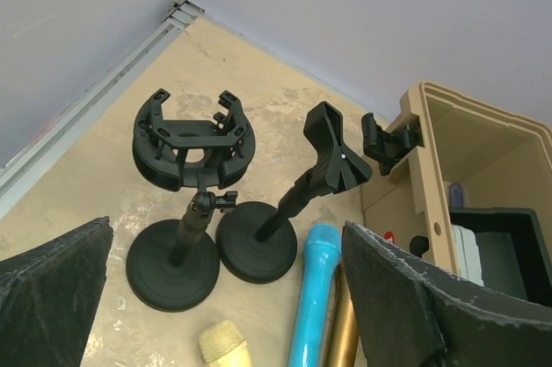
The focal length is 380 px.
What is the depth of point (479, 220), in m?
0.522
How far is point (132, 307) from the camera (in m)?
0.416
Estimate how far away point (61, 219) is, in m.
0.440
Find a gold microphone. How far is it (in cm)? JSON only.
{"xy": [221, 342], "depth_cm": 38.1}
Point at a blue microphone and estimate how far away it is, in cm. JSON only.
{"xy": [323, 241], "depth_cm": 48.0}
